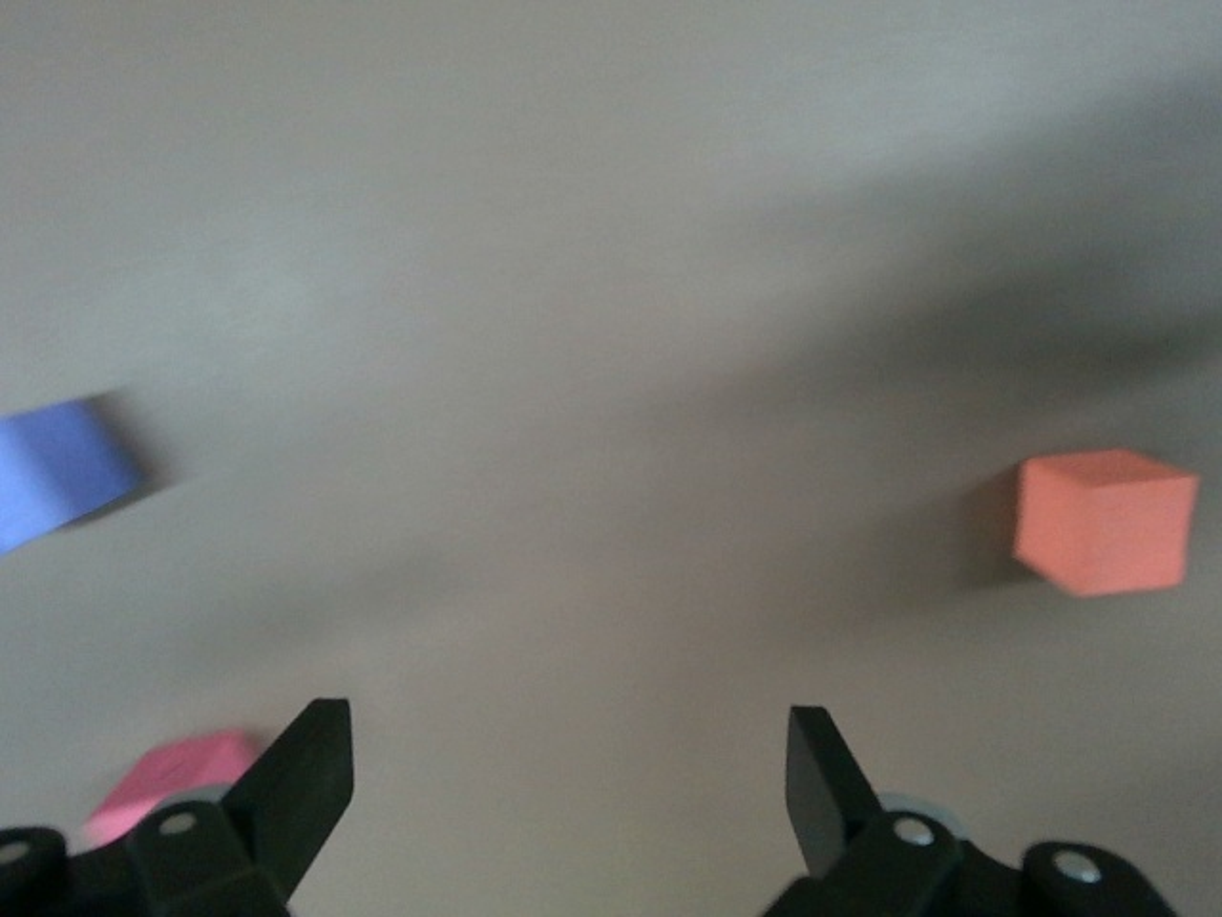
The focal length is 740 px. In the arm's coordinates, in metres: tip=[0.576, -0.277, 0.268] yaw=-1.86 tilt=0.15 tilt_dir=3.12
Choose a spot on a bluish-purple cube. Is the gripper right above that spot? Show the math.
Bluish-purple cube: pixel (65, 467)
Spot straight below the gripper: (579, 462)
Error right in the picture ≈ -0.265 m
Error up in the picture ≈ 0.015 m
Picture right, in the arm's axes = (cos(yaw), sin(yaw)) = (cos(-1.86), sin(-1.86)) = (-0.285, -0.958)
Picture up, in the arm's axes = (-sin(yaw), cos(yaw)) = (0.958, -0.285)
Move = error right × picture right + error up × picture up = -0.265 × (-0.285, -0.958) + 0.015 × (0.958, -0.285) = (0.090, 0.250) m
Goal = tip + move = (0.576, -0.277) + (0.090, 0.250) = (0.666, -0.027) m
Distance to move = √(0.090² + 0.250²) = 0.266 m
Lined up (within 0.02 m)? 0.266 ≥ 0.02, so no
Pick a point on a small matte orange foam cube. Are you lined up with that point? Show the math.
Small matte orange foam cube: pixel (1104, 516)
Spot straight below the gripper: (579, 462)
Error right in the picture ≈ 0.281 m
Error up in the picture ≈ -0.024 m
Picture right, in the arm's axes = (cos(yaw), sin(yaw)) = (cos(-1.86), sin(-1.86)) = (-0.285, -0.958)
Picture up, in the arm's axes = (-sin(yaw), cos(yaw)) = (0.958, -0.285)
Move = error right × picture right + error up × picture up = 0.281 × (-0.285, -0.958) + (-0.024) × (0.958, -0.285) = (-0.103, -0.262) m
Goal = tip + move = (0.576, -0.277) + (-0.103, -0.262) = (0.473, -0.539) m
Distance to move = √((-0.103)² + (-0.262)²) = 0.282 m
Lined up (within 0.02 m)? 0.282 ≥ 0.02, so no
